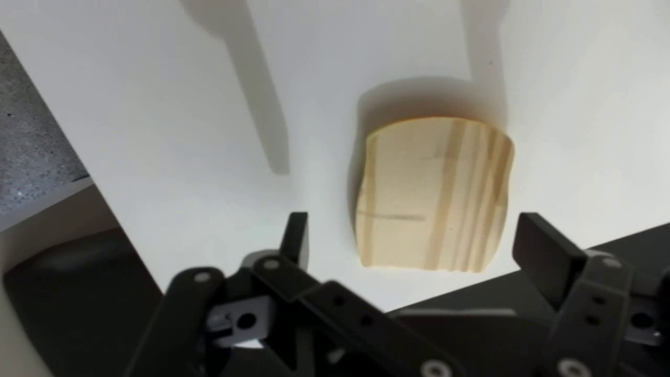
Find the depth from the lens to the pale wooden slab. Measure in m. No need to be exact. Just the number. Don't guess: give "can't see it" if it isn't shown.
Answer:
0.17
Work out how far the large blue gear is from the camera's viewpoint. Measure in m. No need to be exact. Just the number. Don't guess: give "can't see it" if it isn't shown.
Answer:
can't see it
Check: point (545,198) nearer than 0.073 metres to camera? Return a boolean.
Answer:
False
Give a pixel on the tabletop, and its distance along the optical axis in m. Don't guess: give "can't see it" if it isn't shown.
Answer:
(183,131), 0.16 metres
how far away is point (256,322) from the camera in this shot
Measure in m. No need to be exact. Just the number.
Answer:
0.12
